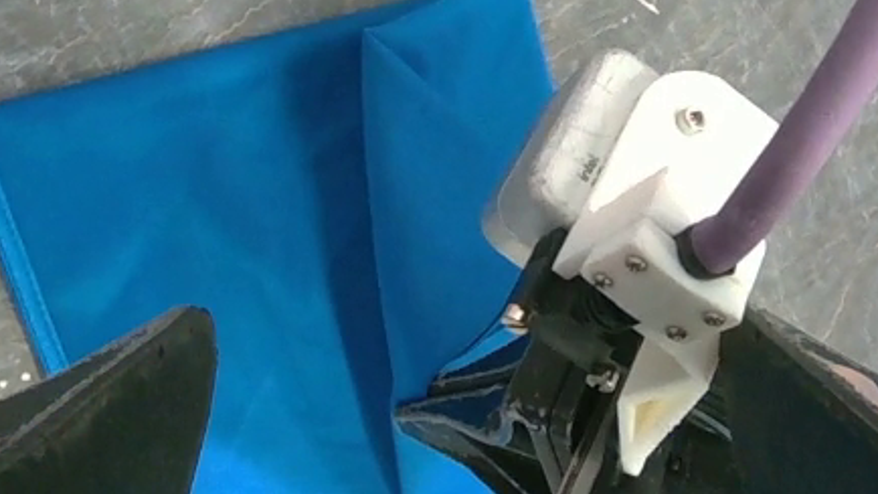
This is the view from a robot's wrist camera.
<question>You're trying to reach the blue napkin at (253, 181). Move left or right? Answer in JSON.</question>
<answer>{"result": "left"}</answer>
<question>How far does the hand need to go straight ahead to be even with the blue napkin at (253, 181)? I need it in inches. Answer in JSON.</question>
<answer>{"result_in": 6.0}</answer>
